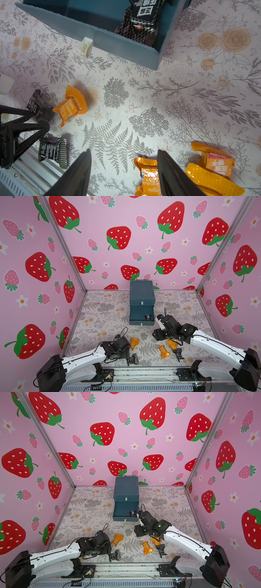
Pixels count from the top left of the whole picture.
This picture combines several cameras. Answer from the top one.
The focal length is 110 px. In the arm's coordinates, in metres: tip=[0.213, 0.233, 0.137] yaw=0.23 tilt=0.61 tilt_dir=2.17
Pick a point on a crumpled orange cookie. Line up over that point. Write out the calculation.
Crumpled orange cookie: at (212, 171)
Going straight down, the gripper lands at: (138, 129)
Error right in the picture ≈ 0.115 m
Error up in the picture ≈ -0.048 m
Picture right, in the arm's axes = (cos(yaw), sin(yaw)) = (cos(0.23), sin(0.23)) = (0.974, 0.228)
Picture up, in the arm's axes = (-sin(yaw), cos(yaw)) = (-0.228, 0.974)
Move = error right × picture right + error up × picture up = 0.115 × (0.974, 0.228) + (-0.048) × (-0.228, 0.974) = (0.123, -0.021) m
Target = tip + move = (0.213, 0.233) + (0.123, -0.021) = (0.336, 0.212) m
Distance to move = √(0.123² + (-0.021)²) = 0.125 m
Lined up to begin with (within 0.02 m)? 0.125 ≥ 0.02, so no
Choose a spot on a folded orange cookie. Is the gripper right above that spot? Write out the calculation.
Folded orange cookie: at (148, 176)
Going straight down, the gripper lands at: (138, 129)
Error right in the picture ≈ 0.017 m
Error up in the picture ≈ -0.071 m
Picture right, in the arm's axes = (cos(yaw), sin(yaw)) = (cos(0.23), sin(0.23)) = (0.974, 0.228)
Picture up, in the arm's axes = (-sin(yaw), cos(yaw)) = (-0.228, 0.974)
Move = error right × picture right + error up × picture up = 0.017 × (0.974, 0.228) + (-0.071) × (-0.228, 0.974) = (0.033, -0.065) m
Target = tip + move = (0.213, 0.233) + (0.033, -0.065) = (0.246, 0.168) m
Distance to move = √(0.033² + (-0.065)²) = 0.073 m
Lined up (within 0.02 m)? 0.073 ≥ 0.02, so no
